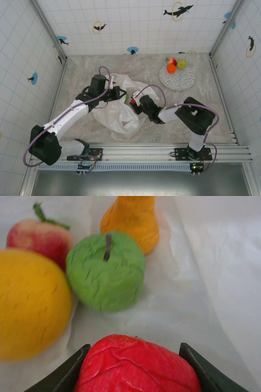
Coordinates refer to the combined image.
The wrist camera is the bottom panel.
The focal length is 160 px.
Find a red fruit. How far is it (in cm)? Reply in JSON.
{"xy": [136, 368], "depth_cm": 6.5}
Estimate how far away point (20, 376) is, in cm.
12.3
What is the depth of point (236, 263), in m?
0.20
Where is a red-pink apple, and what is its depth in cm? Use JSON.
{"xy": [38, 237], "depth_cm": 14.9}
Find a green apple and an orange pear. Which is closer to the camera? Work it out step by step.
Green apple: at (106, 271), depth ≈ 11.9 cm
Orange pear: at (132, 220), depth ≈ 16.1 cm
Depths: 11.9 < 16.1
Closer: green apple
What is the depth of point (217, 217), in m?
0.27
